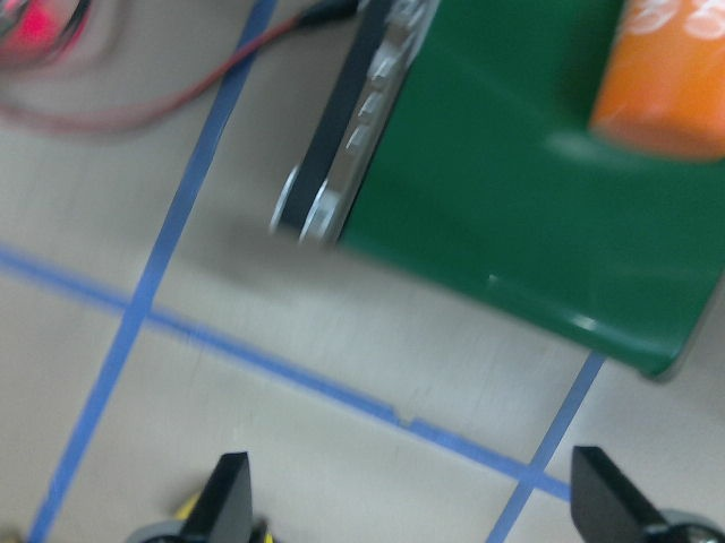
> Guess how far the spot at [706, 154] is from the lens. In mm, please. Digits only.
192
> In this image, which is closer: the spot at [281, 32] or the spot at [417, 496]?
spot at [281, 32]
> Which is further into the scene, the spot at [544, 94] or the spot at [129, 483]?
spot at [129, 483]
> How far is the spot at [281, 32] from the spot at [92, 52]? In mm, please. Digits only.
91
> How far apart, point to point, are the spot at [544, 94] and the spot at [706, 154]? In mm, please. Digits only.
63
